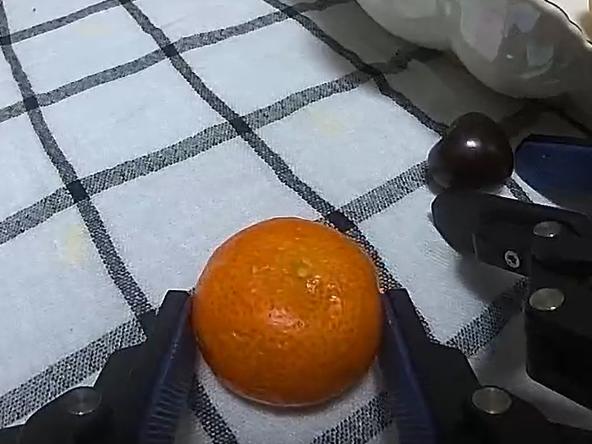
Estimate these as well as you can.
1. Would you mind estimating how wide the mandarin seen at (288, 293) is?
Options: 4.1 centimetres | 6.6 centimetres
4.1 centimetres
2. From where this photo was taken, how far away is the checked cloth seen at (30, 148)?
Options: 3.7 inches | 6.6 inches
6.6 inches
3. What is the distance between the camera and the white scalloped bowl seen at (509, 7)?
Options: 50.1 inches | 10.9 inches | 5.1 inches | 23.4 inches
5.1 inches
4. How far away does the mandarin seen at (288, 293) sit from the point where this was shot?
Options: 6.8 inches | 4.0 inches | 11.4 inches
4.0 inches
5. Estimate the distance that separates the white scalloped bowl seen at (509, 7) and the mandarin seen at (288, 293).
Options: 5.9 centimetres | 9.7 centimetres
9.7 centimetres
